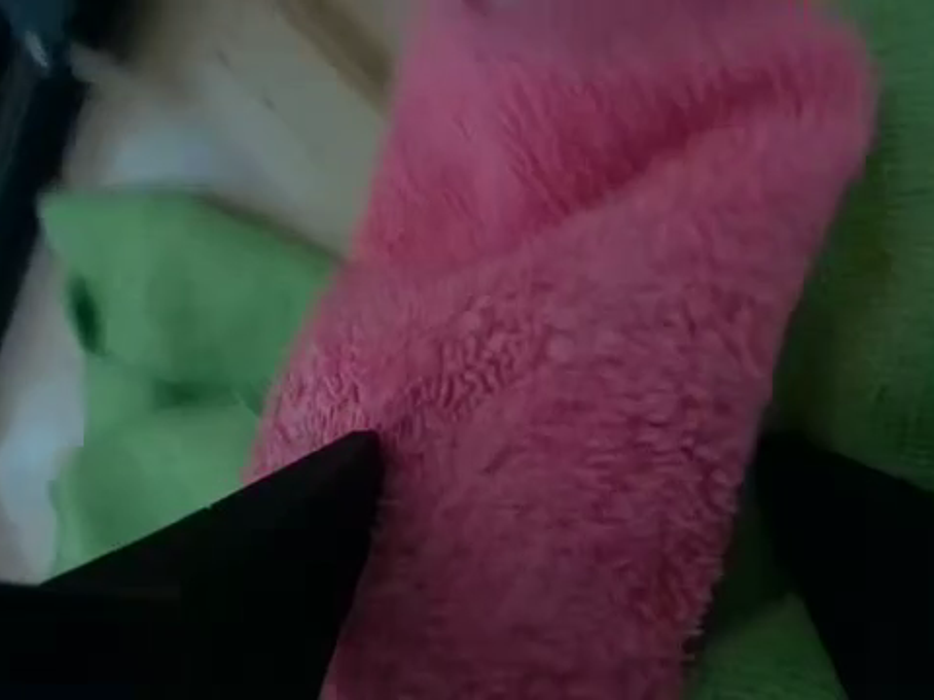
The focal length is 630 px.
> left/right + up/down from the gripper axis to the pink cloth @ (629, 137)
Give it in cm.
0.7 right and 5.4 up
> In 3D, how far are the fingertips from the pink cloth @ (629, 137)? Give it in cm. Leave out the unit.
5.6
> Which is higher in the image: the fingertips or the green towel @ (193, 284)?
the green towel @ (193, 284)
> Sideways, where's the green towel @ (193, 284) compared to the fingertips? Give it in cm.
11.7 left
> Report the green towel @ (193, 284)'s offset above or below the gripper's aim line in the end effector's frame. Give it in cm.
0.9 up
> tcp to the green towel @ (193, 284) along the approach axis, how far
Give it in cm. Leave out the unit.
9.8
